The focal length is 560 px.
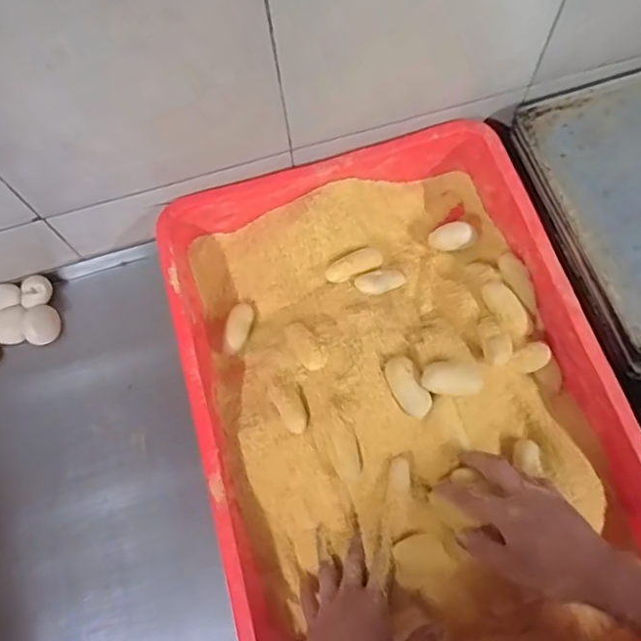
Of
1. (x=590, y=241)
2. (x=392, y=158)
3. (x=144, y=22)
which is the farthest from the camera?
(x=392, y=158)

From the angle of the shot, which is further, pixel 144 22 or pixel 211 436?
pixel 211 436

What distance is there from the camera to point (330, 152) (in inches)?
26.41

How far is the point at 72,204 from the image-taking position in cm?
63.8

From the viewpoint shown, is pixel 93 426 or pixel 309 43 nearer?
pixel 309 43

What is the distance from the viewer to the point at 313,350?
602 millimetres

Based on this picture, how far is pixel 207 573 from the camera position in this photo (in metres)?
0.641

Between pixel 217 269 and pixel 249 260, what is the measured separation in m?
0.044

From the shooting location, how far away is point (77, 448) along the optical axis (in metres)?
0.678

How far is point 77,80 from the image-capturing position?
0.487 m

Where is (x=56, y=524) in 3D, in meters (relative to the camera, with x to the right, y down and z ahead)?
(-0.305, 0.235, 0.647)

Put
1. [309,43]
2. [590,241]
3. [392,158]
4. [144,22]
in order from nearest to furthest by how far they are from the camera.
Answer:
[144,22]
[309,43]
[590,241]
[392,158]

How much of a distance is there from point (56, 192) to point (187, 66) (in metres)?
0.225

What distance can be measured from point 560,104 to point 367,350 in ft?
1.292

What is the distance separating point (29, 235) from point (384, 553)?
0.536 meters

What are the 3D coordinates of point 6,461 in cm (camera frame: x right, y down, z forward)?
(-37.7, 17.0, 67.6)

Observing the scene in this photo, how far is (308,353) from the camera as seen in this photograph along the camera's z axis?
1.989 ft

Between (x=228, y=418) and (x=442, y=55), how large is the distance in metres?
0.454

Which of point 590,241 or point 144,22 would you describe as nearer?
point 144,22

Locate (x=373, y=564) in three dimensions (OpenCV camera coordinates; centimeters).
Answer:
(4.9, 22.5, 51.3)

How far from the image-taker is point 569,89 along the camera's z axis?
68.1 cm

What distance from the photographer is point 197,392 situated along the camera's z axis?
1.922 feet

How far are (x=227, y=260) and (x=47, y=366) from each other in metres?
0.262
